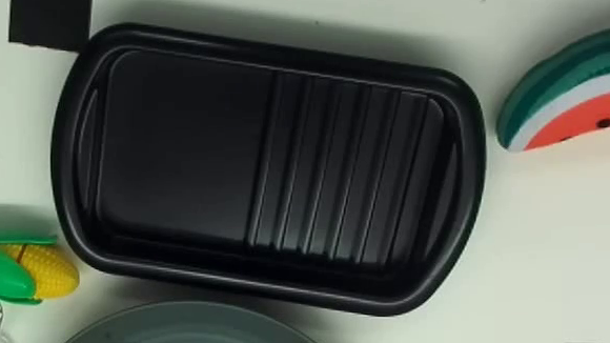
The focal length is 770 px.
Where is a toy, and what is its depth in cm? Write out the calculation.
Position in the image: (16, 263)
Edge pixels: (13, 302), (20, 234)
Apparent size = sqrt((20 - 13)**2 + (302 - 234)**2) = 68 px
Actual size ~ 4.4 cm
Depth = focal length * actual size / apparent size = 770 * 4.4 / 68 = 49.8 cm
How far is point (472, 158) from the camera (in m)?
0.45
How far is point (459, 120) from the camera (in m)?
0.45
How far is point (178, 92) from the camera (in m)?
0.47
